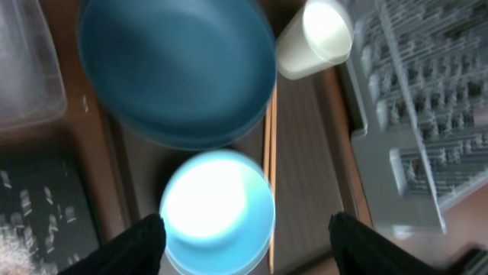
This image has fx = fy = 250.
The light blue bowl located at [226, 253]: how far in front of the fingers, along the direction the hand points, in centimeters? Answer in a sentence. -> Moving straight along its axis, the tool tip reaches the level of the light blue bowl located at [226, 253] after 11.0 centimeters.
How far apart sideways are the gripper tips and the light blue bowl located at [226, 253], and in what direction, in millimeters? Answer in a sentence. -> Compared with the fingertips, the light blue bowl located at [226, 253] sits off to the side by 20 millimeters to the left.
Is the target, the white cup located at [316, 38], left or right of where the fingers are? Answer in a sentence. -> Relative to my fingers, the white cup located at [316, 38] is on my right.
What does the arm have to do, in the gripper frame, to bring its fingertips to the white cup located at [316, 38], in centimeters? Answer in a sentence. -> Move the gripper 8.6 centimeters to the right, 4.8 centimeters up and 25.5 centimeters forward.
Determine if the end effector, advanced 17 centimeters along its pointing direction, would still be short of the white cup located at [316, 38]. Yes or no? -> Yes
